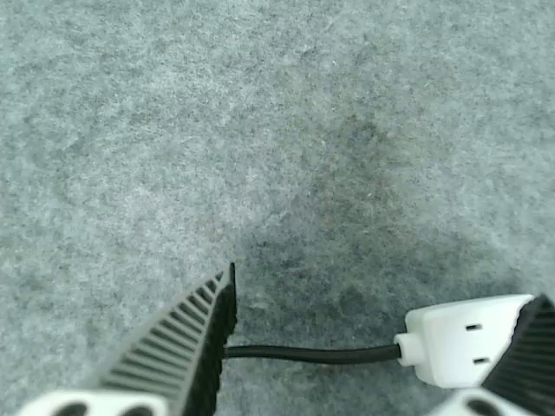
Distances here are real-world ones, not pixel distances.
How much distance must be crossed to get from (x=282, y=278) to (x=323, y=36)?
120mm

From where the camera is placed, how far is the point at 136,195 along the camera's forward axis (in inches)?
6.41

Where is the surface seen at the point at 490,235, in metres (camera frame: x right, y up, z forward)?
(0.096, -0.012, 0.177)

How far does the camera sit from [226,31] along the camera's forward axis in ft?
0.617

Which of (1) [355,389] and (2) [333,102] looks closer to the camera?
(1) [355,389]

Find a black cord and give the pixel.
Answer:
[311, 353]

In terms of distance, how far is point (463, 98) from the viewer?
0.195 m

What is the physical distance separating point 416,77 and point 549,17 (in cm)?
9.4

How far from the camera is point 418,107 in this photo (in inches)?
7.48

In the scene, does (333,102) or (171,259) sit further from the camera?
(333,102)

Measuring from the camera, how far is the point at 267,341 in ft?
0.512

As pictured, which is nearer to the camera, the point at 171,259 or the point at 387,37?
the point at 171,259

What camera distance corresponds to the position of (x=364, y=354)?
0.491 feet

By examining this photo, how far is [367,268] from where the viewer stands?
16.7 centimetres

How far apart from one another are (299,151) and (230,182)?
0.113ft

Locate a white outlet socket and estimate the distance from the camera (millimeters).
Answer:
(465,338), 146 millimeters

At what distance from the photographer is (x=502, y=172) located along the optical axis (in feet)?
0.611

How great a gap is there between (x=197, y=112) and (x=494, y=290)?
0.153 metres

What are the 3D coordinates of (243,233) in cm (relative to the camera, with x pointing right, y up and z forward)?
(-1.4, -1.0, 16.5)
